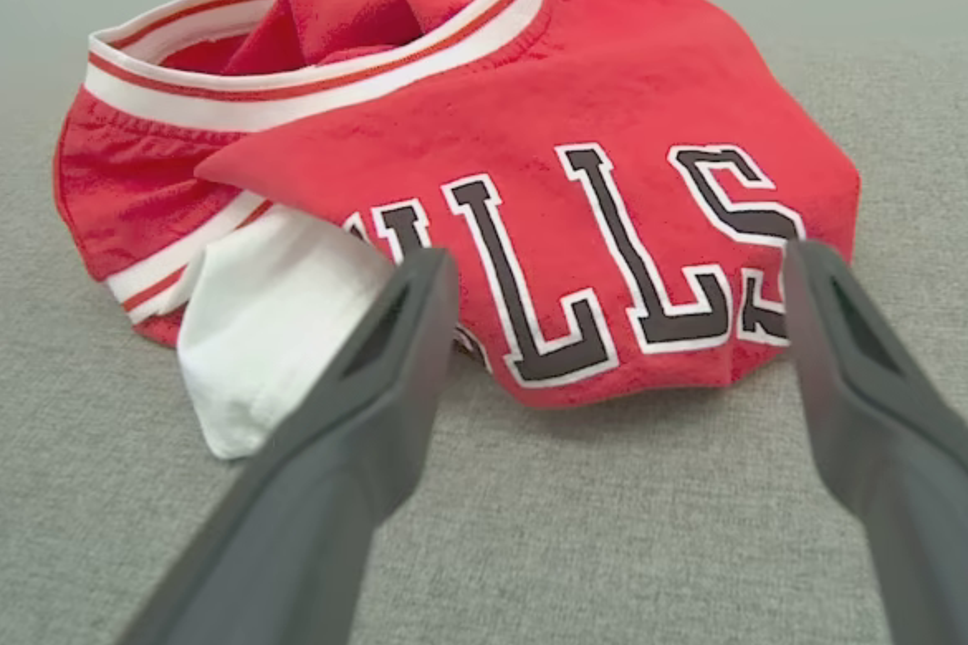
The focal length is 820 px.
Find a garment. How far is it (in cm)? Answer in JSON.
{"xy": [498, 103], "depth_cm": 22.4}
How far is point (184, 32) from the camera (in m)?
0.294
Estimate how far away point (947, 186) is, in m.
0.291
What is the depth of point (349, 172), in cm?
21.4
